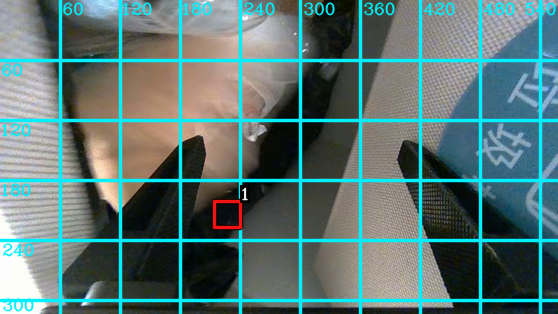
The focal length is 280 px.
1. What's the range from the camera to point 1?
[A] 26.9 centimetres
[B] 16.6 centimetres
A
